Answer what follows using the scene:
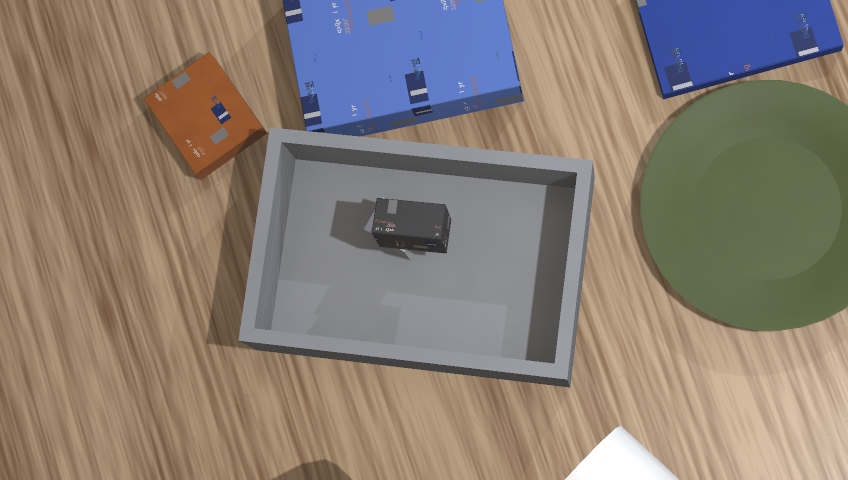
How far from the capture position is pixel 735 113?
1.668 m

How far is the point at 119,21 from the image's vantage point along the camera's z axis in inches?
69.70

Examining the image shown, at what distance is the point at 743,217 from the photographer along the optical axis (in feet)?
5.445

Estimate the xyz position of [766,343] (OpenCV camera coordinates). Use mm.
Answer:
(315, 95, 1641)

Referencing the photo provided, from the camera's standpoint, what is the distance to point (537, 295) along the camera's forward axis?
167.0 cm

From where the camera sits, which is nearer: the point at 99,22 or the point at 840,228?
the point at 840,228

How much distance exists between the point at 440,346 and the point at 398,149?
190 millimetres

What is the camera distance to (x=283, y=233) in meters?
1.702

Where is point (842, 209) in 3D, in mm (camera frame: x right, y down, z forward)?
(387, -28, 1650)

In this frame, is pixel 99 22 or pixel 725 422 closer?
pixel 725 422

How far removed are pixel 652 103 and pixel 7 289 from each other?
0.648 meters

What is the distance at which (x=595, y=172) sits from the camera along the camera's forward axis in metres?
1.688

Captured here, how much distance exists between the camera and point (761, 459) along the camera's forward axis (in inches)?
63.90

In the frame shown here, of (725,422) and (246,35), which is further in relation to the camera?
(246,35)

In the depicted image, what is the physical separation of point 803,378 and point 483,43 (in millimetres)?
426

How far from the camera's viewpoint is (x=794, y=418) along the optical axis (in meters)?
1.626

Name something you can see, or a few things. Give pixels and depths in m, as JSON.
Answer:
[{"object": "plate", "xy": [753, 205], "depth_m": 1.661}]

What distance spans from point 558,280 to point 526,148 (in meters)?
0.131
